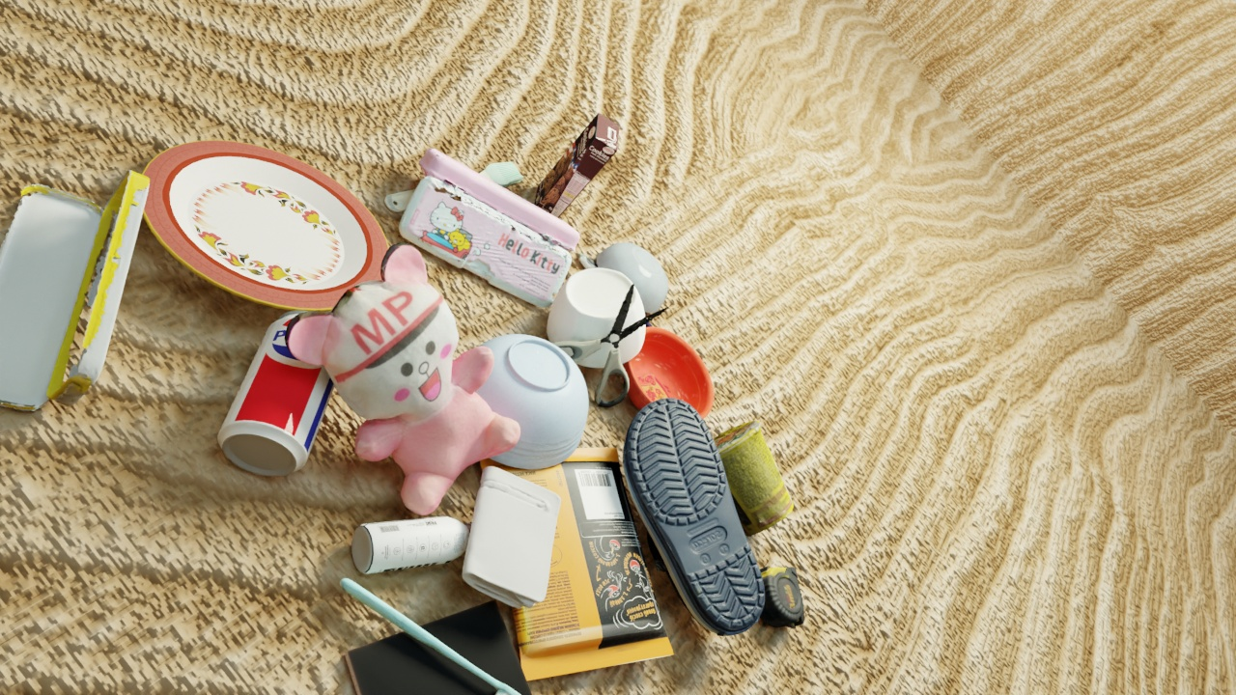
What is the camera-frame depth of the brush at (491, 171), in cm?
105.6
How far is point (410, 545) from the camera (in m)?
0.74
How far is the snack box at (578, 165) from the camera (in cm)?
110.2
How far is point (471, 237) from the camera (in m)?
0.97
